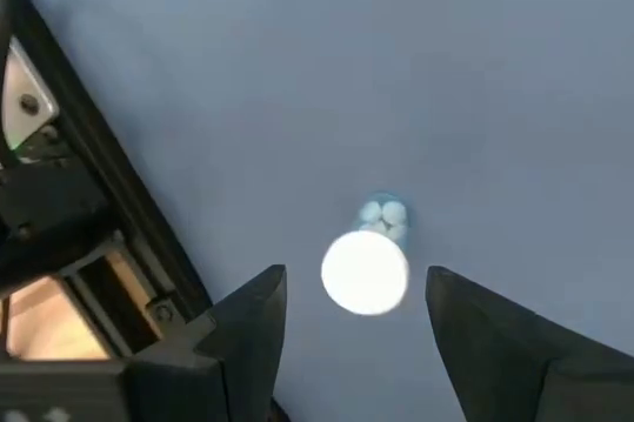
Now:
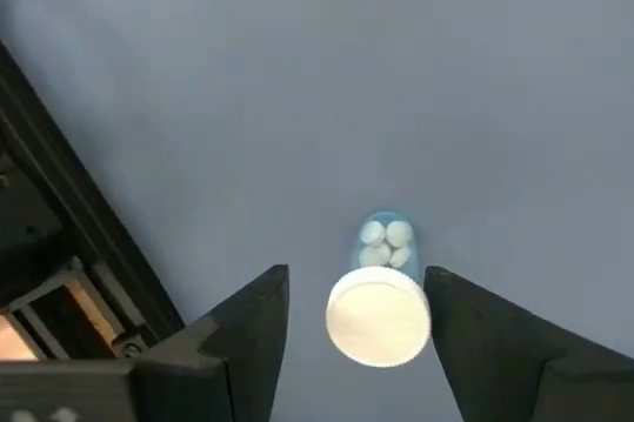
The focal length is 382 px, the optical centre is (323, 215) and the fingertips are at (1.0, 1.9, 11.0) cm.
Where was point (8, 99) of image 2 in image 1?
[66, 96]
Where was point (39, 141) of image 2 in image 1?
[90, 132]
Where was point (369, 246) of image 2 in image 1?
[367, 223]
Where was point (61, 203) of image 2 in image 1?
[108, 185]
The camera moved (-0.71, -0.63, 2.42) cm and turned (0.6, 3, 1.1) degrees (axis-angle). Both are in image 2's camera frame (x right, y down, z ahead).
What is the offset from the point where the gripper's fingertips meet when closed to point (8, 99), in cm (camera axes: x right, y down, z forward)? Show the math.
Same point in image 1: (66, 96)
Lens distortion: small
Without the rotation = (66, 96) rotated by (-0.6, -3, -1.1) degrees = (34, 101)
Shift in x = 34 - 8 = 26 px
Pixels from centre = 34 - 323 = -289 px
Depth = (focal length * move right - pixels from centre * move ahead) / shift = (382 * (-0.71) - (-289) * 2.42) / 26 = (-271.22 - (-699.38)) / 26 = 428.16 / 26 = 16.5 cm
Right of the camera ~ -13.8 cm
Down from the camera ~ -5.1 cm
From the fingertips = (right, down, depth) - fingertips = (-13.8, -5.1, 16.5) - (1.0, 1.9, 11.0) = (-14.8, -7.0, 5.5) cm
Between the fingers? no
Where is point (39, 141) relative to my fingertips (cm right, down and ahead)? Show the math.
Same point in image 1: (90, 132)
Lens distortion: small
Without the rotation = (90, 132) rotated by (-0.6, -3, -1.1) degrees = (61, 138)
Shift in x = 61 - 39 = 22 px
Pixels from centre = 61 - 323 = -262 px
Depth = (focal length * move right - pixels from centre * move ahead) / shift = (382 * (-0.71) - (-262) * 2.42) / 22 = (-271.22 - (-634.04)) / 22 = 362.82 / 22 = 16.5 cm
Right of the camera = (x - centre x) * depth / focal length = (39 - 323) * 16.5 / 382 = -12.3 cm
Down from the camera = (y - centre y) * depth / focal length = (141 - 215) * 16.5 / 382 = -3.2 cm
From the fingertips = (right, down, depth) - fingertips = (-12.3, -3.2, 16.5) - (1.0, 1.9, 11.0) = (-13.3, -5.1, 5.5) cm
Between the fingers? no
